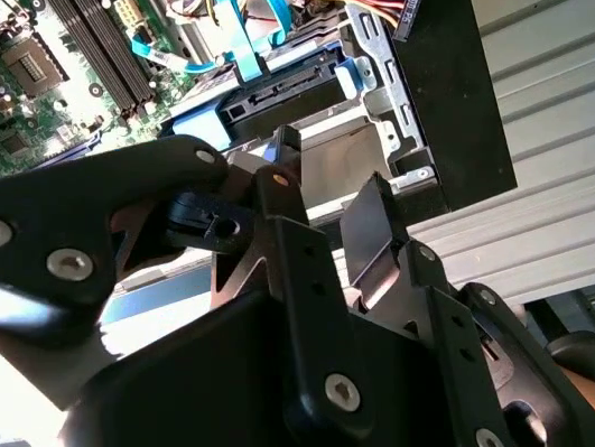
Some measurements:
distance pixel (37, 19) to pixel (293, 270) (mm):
371
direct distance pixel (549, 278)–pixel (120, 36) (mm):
468
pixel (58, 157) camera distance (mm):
397
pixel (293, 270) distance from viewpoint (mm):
84
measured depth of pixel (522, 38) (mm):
343
